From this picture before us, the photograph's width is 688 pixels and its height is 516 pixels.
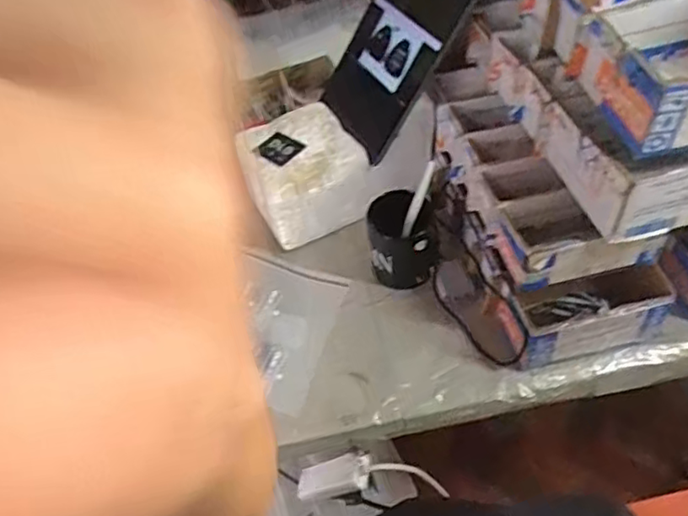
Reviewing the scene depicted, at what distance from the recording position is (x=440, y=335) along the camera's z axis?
72.7 cm

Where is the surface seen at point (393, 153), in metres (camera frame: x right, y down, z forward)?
(0.064, -0.137, 0.803)

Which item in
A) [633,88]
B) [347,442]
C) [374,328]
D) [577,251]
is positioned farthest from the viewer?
[374,328]

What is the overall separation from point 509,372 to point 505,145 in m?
0.26

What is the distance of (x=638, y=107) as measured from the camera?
0.54 metres

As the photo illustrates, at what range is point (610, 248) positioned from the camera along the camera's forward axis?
0.61m

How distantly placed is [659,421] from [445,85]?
3.096ft

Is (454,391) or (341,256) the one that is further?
(341,256)

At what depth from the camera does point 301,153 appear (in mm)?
806

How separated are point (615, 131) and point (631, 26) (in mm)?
94

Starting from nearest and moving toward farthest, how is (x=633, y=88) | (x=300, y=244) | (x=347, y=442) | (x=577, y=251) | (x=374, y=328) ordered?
(x=633, y=88) → (x=577, y=251) → (x=347, y=442) → (x=374, y=328) → (x=300, y=244)

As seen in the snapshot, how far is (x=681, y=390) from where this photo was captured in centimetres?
130.5

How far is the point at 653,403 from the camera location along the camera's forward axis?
1329mm

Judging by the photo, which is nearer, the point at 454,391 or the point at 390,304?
the point at 454,391

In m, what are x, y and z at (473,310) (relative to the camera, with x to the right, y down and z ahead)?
(0.157, 0.064, 0.752)

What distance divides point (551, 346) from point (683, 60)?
0.31m

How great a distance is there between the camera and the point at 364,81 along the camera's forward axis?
833 mm

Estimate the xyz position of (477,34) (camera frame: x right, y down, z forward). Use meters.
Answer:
(0.162, -0.270, 0.750)

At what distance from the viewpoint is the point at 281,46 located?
126.3cm

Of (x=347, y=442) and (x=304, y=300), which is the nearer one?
(x=347, y=442)

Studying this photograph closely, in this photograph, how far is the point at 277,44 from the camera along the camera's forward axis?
1.28m

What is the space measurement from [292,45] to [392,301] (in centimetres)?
69.3

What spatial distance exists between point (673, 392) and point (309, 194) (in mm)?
970
